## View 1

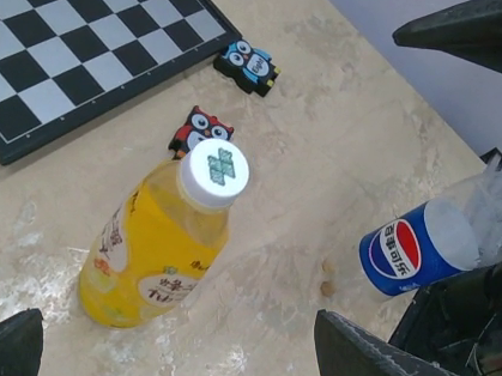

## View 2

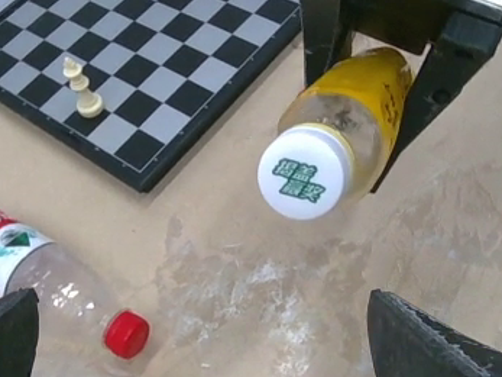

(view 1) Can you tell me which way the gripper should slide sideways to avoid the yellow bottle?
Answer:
right
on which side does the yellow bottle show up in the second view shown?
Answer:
right
